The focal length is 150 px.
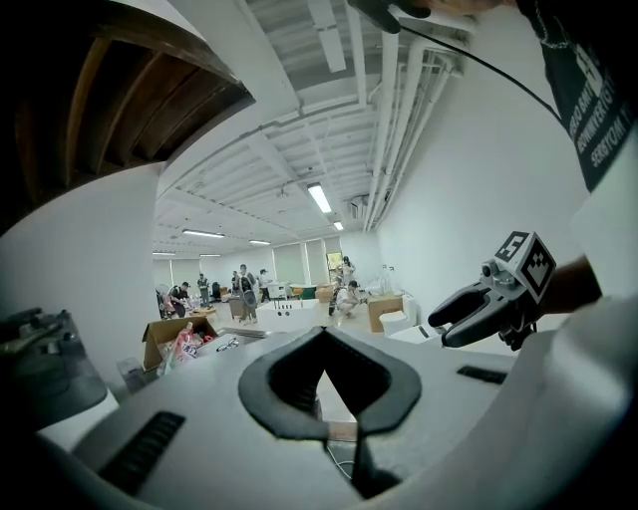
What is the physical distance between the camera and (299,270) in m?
5.11

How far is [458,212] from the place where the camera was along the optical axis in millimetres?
1041

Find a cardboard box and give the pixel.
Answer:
(173,340)

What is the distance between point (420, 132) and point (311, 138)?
1040 millimetres

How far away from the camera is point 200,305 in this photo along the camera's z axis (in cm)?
409.0

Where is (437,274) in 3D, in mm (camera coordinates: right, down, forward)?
(1441, 247, 1608)

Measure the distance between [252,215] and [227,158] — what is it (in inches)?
84.19

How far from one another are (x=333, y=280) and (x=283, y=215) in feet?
8.50

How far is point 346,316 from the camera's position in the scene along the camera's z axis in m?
3.85

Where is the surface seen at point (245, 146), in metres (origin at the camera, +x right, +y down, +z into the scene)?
(-0.885, -1.253, 1.408)

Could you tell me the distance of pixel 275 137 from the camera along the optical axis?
4.552 ft

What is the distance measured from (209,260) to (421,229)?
599.1 cm

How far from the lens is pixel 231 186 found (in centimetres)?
215.9

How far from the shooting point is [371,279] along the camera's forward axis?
4.57 metres

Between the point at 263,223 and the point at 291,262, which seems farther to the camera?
the point at 291,262

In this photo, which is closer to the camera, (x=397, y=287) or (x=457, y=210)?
(x=457, y=210)

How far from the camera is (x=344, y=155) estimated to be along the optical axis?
187.1 cm

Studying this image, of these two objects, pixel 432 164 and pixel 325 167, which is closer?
pixel 432 164
